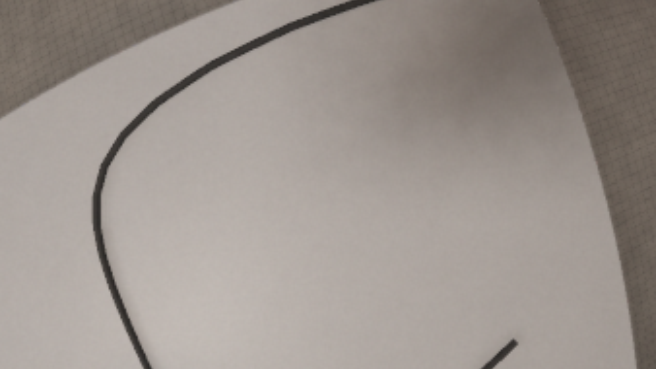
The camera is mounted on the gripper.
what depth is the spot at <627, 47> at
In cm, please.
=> 93.7 cm
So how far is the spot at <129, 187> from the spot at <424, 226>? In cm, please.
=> 19.1 cm
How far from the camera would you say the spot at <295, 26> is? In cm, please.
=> 26.9 cm
